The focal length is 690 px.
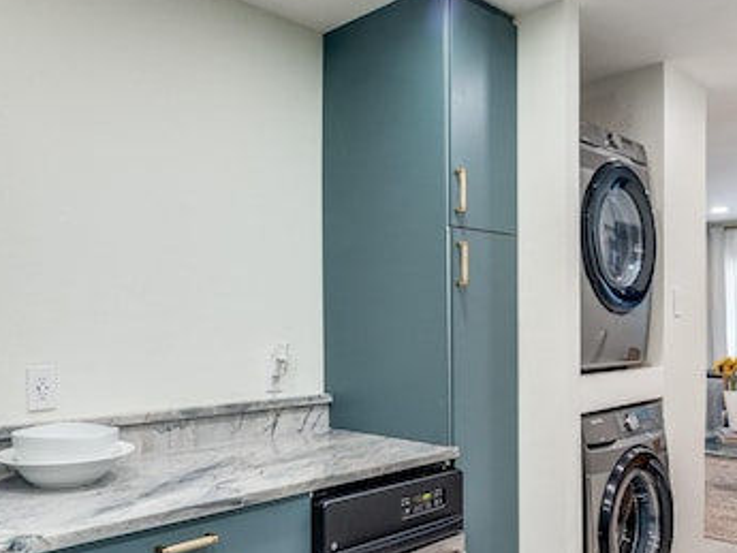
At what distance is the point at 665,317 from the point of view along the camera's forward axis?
9.51 feet

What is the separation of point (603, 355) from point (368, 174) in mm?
1105

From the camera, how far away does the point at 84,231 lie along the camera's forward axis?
194cm

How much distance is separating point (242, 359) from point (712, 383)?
654 centimetres

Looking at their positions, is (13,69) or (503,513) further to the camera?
(503,513)

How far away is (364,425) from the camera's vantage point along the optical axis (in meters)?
2.38

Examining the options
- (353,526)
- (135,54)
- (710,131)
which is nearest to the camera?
(353,526)

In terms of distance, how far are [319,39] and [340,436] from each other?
1.46 m

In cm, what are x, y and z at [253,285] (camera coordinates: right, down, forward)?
(-40, 3, 234)

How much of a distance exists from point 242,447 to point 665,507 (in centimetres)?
170

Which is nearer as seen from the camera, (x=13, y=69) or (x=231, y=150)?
(x=13, y=69)

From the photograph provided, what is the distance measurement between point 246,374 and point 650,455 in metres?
1.56

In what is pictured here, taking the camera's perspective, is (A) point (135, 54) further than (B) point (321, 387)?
No

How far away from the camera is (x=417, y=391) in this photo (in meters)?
2.21

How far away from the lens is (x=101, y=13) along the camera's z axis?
204 centimetres

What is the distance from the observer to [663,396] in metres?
2.85

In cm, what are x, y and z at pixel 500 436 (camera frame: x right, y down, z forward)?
(45, 55, 232)

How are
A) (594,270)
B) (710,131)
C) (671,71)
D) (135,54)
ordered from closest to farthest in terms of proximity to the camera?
(135,54) → (594,270) → (671,71) → (710,131)

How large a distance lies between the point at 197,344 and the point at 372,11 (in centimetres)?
129

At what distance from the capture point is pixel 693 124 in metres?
3.20

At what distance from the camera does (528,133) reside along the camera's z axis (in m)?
2.44

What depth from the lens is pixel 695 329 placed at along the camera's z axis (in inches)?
125

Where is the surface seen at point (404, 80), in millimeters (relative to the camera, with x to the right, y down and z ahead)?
(117, -640, 2337)
